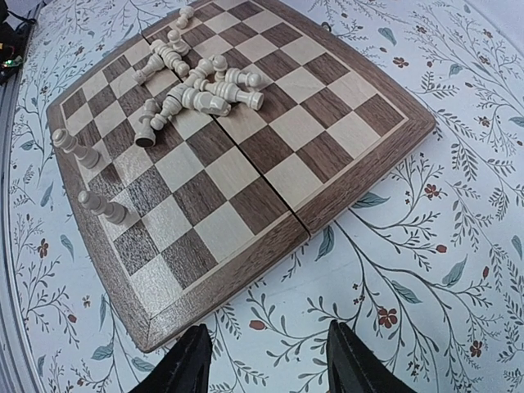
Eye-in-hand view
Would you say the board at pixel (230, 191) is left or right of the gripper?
left
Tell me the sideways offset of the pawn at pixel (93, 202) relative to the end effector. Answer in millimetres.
112 millimetres left
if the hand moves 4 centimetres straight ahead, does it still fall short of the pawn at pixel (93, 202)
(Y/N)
Y
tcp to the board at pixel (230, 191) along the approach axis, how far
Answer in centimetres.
~10.9 centimetres
